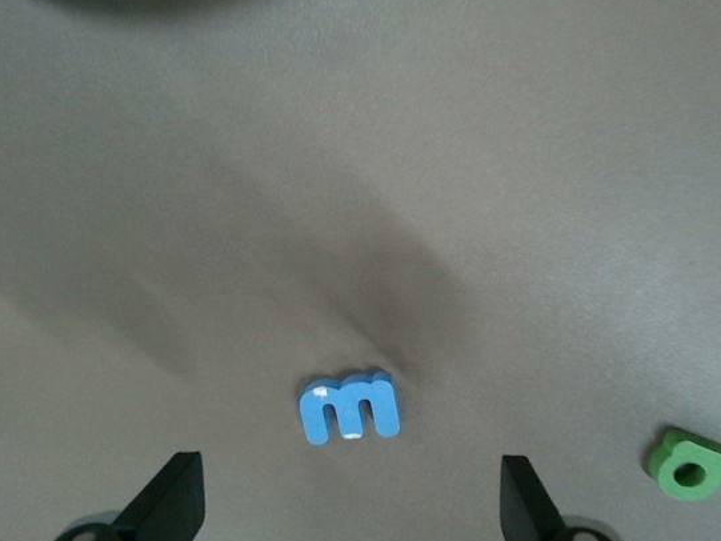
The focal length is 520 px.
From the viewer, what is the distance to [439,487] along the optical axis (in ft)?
0.68

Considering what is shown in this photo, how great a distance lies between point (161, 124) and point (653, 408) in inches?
8.15

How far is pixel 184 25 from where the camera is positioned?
173 mm

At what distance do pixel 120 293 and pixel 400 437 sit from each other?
0.397 feet

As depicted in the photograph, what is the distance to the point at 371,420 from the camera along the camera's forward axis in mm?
202

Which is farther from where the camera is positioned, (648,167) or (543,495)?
(648,167)

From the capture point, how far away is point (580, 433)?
0.19 meters

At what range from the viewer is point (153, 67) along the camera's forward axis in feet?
0.58

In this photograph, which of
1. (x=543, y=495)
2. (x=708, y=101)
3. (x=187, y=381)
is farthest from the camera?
(x=187, y=381)

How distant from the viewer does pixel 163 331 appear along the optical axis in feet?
0.66

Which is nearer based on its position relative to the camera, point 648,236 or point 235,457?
point 648,236

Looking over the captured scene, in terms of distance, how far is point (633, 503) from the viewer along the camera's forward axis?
0.20m

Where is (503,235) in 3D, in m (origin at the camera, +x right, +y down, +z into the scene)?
(0.050, -0.012, 0.179)

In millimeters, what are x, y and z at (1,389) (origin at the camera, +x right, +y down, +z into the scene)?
(-146, 49, 214)

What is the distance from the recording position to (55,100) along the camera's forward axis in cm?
18.3

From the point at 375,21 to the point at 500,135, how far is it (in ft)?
0.18

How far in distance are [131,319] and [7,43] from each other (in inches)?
3.98

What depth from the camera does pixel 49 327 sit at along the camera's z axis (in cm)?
20.5

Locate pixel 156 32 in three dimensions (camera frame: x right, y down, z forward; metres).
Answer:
(-0.066, -0.078, 0.174)

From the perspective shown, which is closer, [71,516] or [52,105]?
[52,105]

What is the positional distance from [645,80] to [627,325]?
84mm

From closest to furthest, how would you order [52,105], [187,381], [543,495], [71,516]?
1. [543,495]
2. [52,105]
3. [187,381]
4. [71,516]
